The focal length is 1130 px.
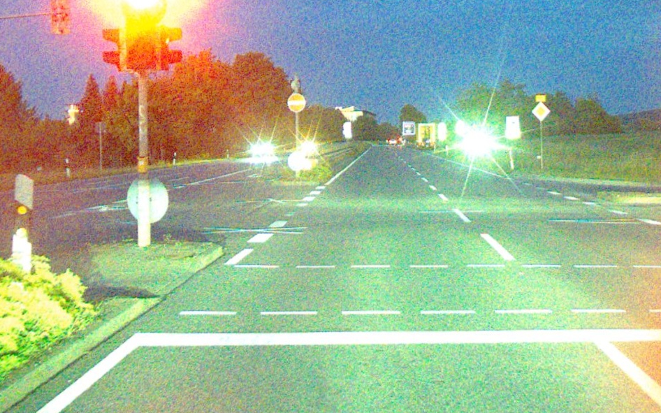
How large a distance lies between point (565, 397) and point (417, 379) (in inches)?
37.9

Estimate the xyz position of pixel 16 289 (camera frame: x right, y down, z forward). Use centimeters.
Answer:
(-203, 51, 749)

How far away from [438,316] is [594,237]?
8.72 m

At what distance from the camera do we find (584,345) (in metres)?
8.34

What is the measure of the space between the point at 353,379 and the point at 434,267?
20.7 feet

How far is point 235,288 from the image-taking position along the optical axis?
11781 mm

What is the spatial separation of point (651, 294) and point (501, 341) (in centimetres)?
330

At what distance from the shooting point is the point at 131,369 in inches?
299

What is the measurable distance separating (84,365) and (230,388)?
1.25m

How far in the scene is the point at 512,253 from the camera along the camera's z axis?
49.7ft

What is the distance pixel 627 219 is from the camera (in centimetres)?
2166

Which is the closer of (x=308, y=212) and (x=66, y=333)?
(x=66, y=333)

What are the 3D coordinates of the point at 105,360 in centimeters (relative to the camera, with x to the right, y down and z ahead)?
(-155, 101, 797)

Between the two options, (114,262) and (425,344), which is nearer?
(425,344)

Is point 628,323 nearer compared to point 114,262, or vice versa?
point 628,323

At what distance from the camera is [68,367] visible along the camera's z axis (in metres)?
7.71

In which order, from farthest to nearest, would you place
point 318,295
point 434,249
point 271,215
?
point 271,215 → point 434,249 → point 318,295

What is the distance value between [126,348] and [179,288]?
3395 millimetres

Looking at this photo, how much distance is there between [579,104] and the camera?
49049 mm

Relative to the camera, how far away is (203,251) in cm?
1448

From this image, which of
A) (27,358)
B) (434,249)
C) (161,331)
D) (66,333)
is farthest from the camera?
(434,249)

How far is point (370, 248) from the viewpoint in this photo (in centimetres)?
1616

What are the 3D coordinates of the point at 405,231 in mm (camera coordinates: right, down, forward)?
(1253, 405, 18853)
